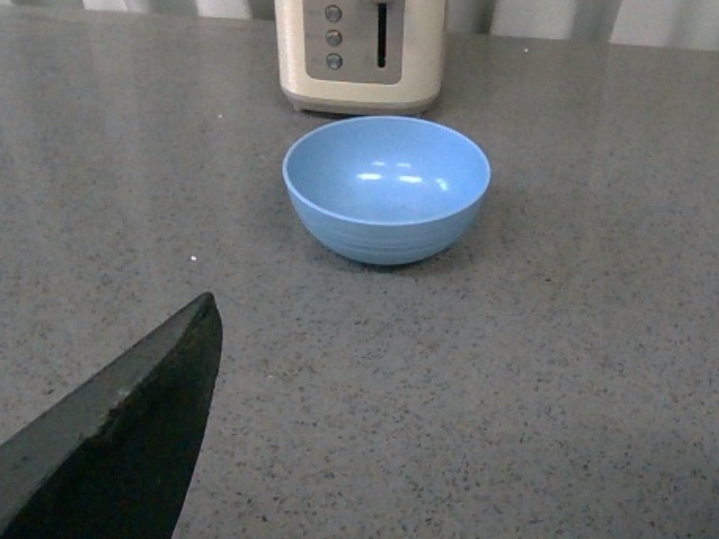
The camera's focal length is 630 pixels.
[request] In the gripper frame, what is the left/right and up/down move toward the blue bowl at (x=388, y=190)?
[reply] You'd move 2.9 centimetres to the left and 16.6 centimetres down.
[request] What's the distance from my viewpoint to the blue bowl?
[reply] The blue bowl sits about 46.4 centimetres away.
